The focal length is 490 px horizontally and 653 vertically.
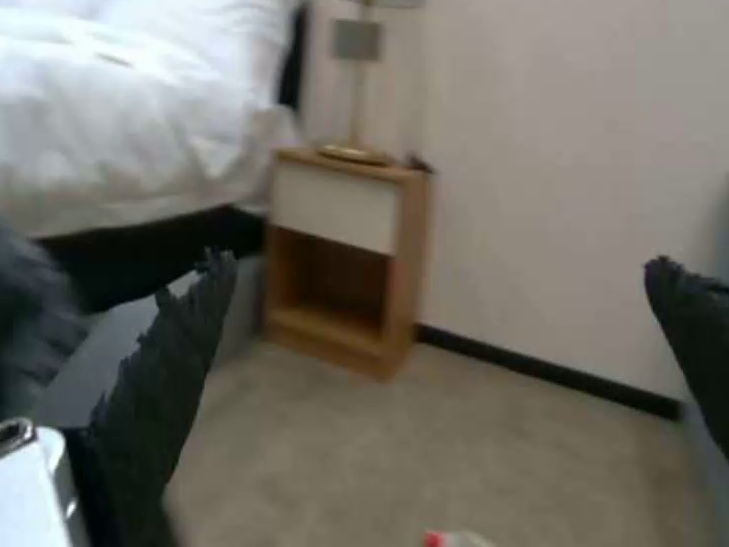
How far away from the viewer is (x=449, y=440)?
114.7 centimetres

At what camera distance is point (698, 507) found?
1.037 metres

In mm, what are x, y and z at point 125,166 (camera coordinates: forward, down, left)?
(955, -154, 453)

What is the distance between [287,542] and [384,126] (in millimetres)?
1087

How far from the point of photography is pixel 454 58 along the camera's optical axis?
1.513 m

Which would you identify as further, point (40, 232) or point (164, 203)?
point (164, 203)

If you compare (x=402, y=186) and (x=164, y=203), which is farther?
(x=402, y=186)

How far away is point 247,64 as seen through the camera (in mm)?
1457

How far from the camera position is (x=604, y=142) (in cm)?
136.1

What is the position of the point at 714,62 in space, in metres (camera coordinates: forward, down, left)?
(1.233, -0.426, -0.940)

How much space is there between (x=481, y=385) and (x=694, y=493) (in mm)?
555

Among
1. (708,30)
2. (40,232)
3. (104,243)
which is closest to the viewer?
(40,232)

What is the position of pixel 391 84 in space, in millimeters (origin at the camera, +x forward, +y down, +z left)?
(1604, -470, -93)

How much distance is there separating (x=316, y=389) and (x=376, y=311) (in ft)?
1.225

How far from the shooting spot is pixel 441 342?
160.4 centimetres

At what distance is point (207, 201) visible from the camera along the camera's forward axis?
1.177 metres

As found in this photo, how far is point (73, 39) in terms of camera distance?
1088mm

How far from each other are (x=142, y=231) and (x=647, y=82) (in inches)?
52.26

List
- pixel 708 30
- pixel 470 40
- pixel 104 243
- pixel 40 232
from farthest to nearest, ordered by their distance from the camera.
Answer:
pixel 470 40
pixel 708 30
pixel 104 243
pixel 40 232

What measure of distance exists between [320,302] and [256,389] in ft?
1.377

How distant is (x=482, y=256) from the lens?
153.5 cm

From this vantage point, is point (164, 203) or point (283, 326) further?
point (283, 326)

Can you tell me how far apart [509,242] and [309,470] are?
844 mm
